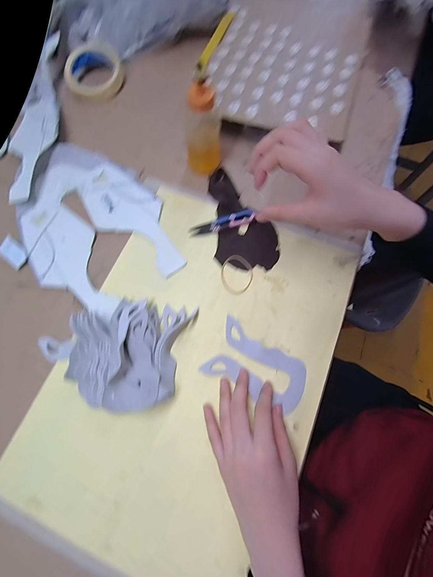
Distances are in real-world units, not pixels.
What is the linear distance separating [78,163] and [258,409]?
0.443 meters

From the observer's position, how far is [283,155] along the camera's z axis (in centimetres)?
24.4

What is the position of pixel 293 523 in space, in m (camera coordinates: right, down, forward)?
(0.071, 0.217, 0.236)

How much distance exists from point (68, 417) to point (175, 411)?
0.129 m

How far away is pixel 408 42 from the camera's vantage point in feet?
2.066

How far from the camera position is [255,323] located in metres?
0.339

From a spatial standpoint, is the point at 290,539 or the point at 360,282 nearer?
the point at 290,539

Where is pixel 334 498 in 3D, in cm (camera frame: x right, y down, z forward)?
(14.8, 26.7, 32.7)

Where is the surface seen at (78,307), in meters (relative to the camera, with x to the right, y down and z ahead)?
(-0.187, 0.027, 0.344)

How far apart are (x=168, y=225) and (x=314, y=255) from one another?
0.703ft

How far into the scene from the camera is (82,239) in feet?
1.228

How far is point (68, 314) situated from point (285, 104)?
1.457ft

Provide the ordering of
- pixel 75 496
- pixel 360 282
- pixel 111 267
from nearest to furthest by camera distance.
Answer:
1. pixel 75 496
2. pixel 111 267
3. pixel 360 282

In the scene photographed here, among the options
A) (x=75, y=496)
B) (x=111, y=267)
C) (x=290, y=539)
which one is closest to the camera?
(x=290, y=539)

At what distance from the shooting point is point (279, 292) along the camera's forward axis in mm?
356

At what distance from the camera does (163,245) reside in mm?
374

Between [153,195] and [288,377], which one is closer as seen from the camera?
[288,377]

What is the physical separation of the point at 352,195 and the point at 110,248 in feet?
1.012

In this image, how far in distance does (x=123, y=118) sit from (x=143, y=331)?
1.347 ft

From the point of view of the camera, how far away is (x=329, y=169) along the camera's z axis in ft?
0.808

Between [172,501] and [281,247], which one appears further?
[281,247]

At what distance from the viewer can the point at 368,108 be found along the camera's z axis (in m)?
0.452

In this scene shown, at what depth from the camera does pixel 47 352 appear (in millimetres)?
320
